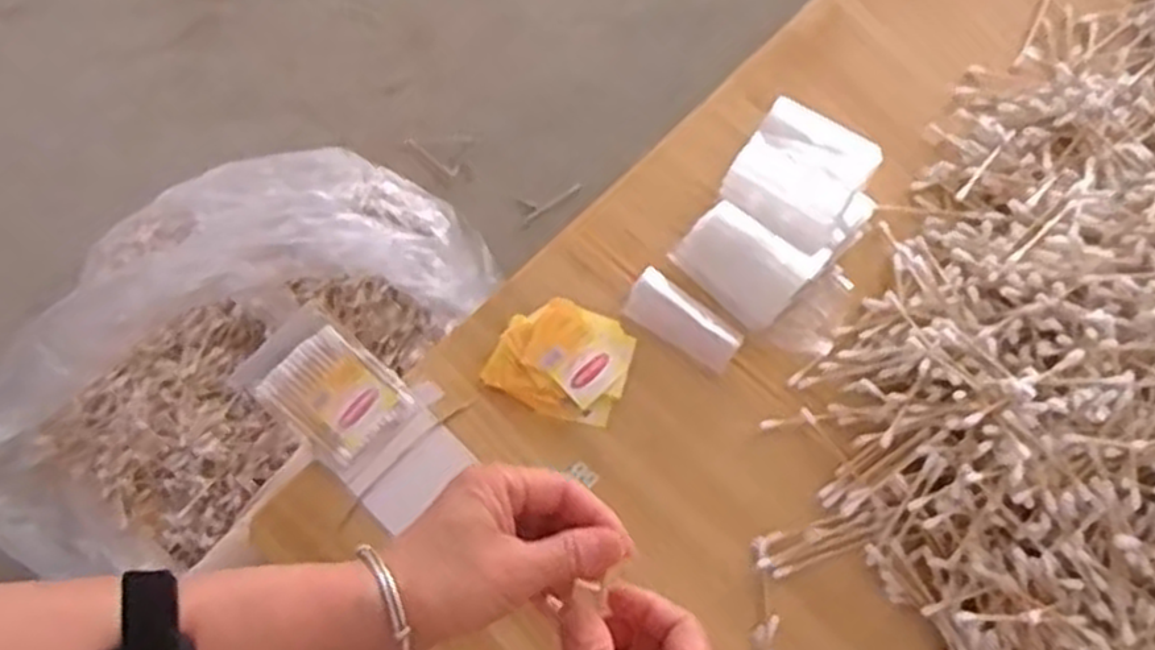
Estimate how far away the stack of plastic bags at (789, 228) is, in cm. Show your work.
Edge pixels: (847, 127), (720, 306)
Actual size ≈ 12.5 cm
Size in the image = √((847 - 720)² + (306 - 127)²) = 219 px
Focal length ≈ 980 px
Depth = focal length · actual size / size in the image = 980 · 12.5 / 219 = 55.9 cm
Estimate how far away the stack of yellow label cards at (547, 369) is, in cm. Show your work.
Edge pixels: (504, 328), (624, 390)
Actual size ≈ 7.5 cm
Size in the image = √((624 - 504)² + (390 - 328)²) = 135 px
Depth = focal length · actual size / size in the image = 980 · 7.5 / 135 = 54.4 cm
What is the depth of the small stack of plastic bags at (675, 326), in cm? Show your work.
Edge pixels: (631, 286), (733, 358)
Actual size ≈ 6.9 cm
Size in the image = √((733 - 631)² + (358 - 286)²) = 125 px
Depth = focal length · actual size / size in the image = 980 · 6.9 / 125 = 54.1 cm
